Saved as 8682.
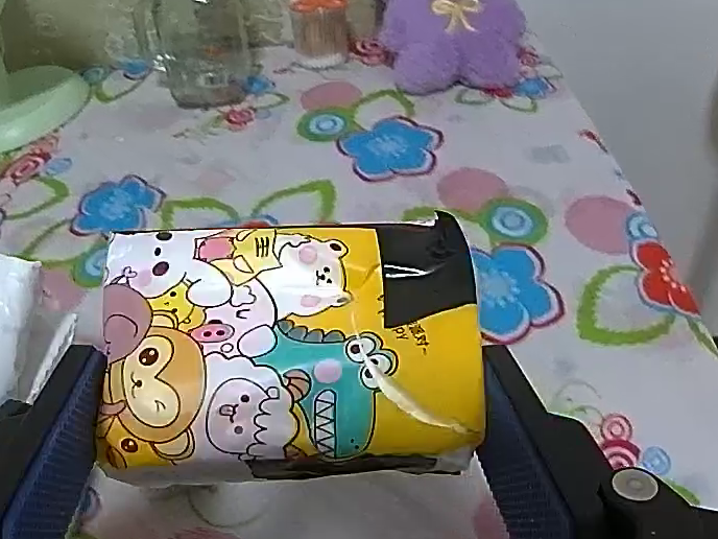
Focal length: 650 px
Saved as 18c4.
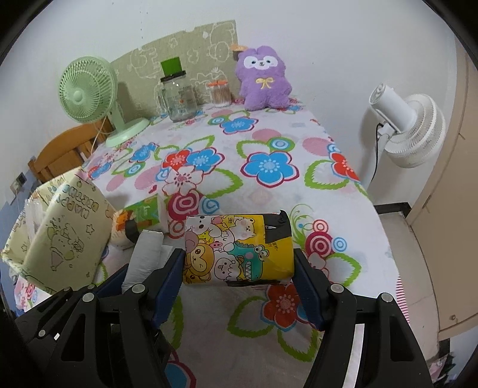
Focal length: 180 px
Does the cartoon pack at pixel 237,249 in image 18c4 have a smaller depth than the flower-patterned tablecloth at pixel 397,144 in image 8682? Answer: yes
